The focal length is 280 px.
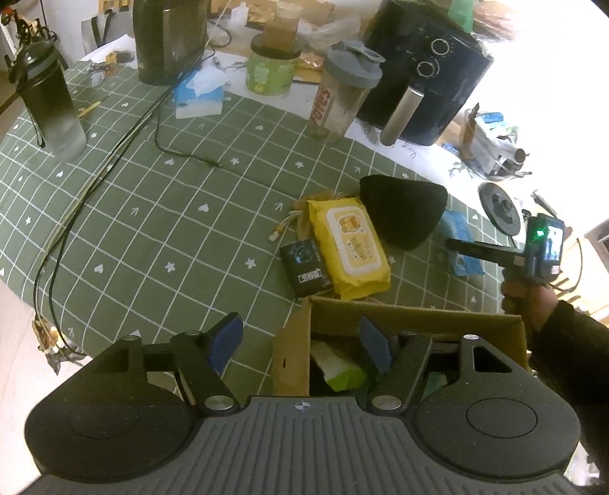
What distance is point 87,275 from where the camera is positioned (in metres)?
0.302

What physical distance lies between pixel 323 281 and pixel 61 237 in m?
0.392

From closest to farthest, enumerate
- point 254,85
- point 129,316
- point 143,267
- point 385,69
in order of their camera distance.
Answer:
point 129,316, point 143,267, point 385,69, point 254,85

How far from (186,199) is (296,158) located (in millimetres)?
195

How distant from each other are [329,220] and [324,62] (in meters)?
0.244

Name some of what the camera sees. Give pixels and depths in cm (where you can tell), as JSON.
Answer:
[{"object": "yellow wipes", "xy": [350, 248], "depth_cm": 36.5}, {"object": "small black packet", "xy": [305, 269], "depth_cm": 35.6}, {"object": "dark bottle", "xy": [50, 99]}, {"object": "open cardboard box", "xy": [419, 316], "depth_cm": 22.8}, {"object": "green pack", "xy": [343, 373], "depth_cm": 24.2}, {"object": "hat", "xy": [404, 209], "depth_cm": 38.2}]

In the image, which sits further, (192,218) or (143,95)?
(143,95)

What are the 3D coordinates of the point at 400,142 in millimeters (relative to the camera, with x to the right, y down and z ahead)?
(214, -242, 556)

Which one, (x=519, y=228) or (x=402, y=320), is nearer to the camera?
(x=402, y=320)

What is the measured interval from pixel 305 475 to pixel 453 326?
26.5 cm

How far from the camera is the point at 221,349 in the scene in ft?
0.362

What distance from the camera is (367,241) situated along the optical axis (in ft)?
1.242

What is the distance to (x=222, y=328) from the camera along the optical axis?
11.6cm

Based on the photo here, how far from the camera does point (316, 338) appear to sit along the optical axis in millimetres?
277

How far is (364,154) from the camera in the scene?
0.508 meters

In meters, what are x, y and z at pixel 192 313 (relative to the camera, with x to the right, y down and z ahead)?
(-0.134, 0.073, 0.325)

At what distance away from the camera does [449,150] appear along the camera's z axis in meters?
0.602

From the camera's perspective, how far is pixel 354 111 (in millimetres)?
424
